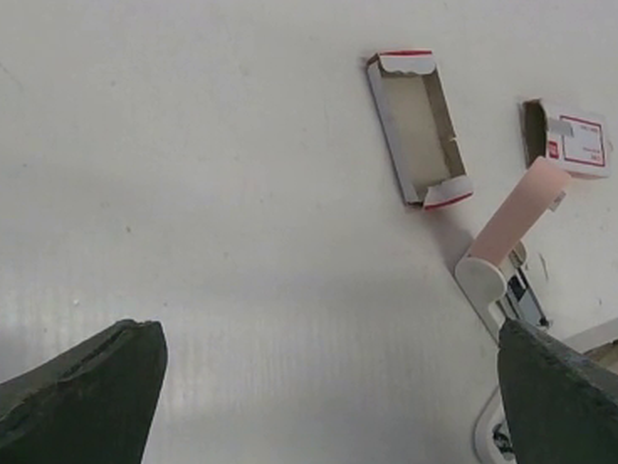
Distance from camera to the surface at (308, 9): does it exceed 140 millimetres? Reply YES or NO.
YES.
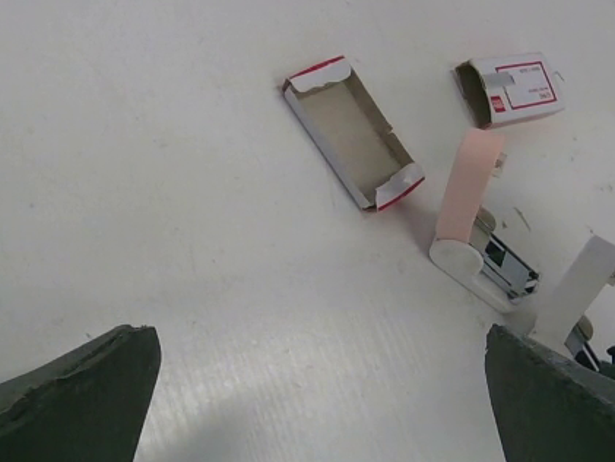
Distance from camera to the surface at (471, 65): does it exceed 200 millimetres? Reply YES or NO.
YES.
